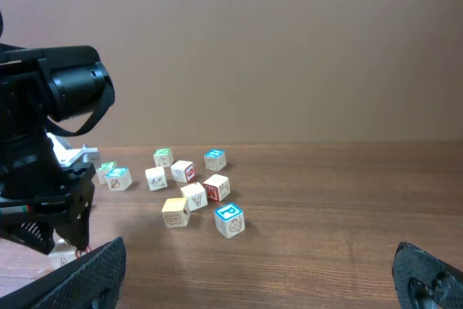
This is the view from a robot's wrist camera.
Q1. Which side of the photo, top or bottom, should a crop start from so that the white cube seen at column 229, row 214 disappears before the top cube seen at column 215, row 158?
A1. Bottom.

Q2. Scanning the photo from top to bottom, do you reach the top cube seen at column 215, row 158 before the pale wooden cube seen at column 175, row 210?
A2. Yes.

